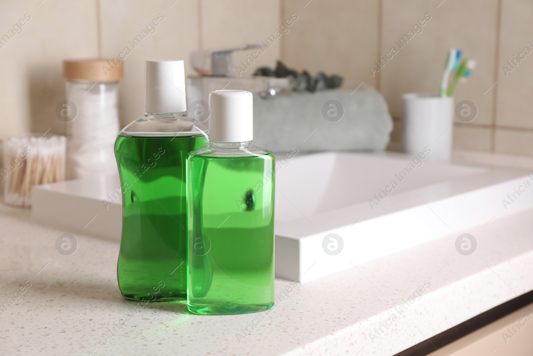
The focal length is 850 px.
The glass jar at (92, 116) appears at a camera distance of 112 cm.
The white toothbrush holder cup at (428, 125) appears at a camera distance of 123 cm.
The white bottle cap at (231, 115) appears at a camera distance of 73 cm.
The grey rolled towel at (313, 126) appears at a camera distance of 122 cm.
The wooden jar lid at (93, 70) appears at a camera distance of 110 cm.
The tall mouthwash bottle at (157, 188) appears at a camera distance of 76 cm.
